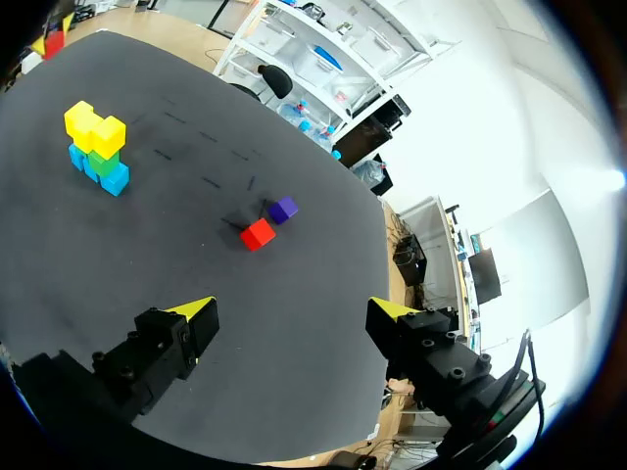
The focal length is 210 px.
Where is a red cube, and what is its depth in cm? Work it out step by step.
Pixel: (260, 232)
Endpoints: (245, 243), (270, 226)
Size in the image = √((270 - 245)² + (243 - 226)²) = 30 px
Physical size ≈ 4.1 cm
Distance = focal length · physical size / size in the image = 210 · 4.1 / 30 = 28.7 cm
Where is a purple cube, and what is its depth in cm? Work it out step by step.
Pixel: (284, 210)
Endpoints: (271, 217), (293, 203)
Size in the image = √((293 - 271)² + (217 - 203)²) = 26 px
Physical size ≈ 4.2 cm
Distance = focal length · physical size / size in the image = 210 · 4.2 / 26 = 33.9 cm
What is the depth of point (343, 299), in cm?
36.1
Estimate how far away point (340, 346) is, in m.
0.312
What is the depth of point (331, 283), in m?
0.357
